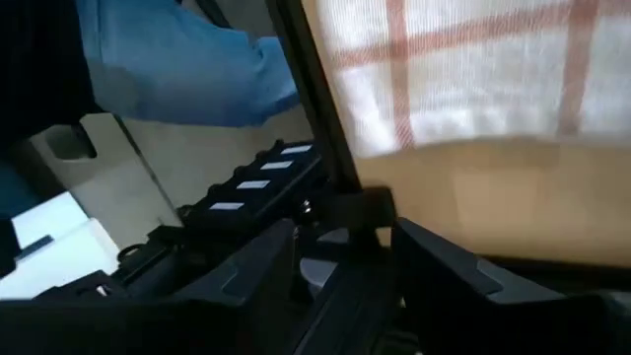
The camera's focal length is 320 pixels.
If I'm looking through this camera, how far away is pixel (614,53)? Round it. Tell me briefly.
Depth: 11 centimetres.

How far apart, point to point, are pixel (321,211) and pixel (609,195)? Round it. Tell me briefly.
Around 15 centimetres.

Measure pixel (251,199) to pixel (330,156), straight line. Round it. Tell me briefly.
Close to 15 centimetres.

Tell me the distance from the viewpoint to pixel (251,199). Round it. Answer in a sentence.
It's 32 centimetres away.

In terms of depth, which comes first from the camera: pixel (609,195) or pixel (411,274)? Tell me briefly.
pixel (411,274)

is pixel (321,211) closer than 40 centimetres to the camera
Yes

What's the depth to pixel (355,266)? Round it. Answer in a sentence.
Pixel (355,266) sits about 21 centimetres away.

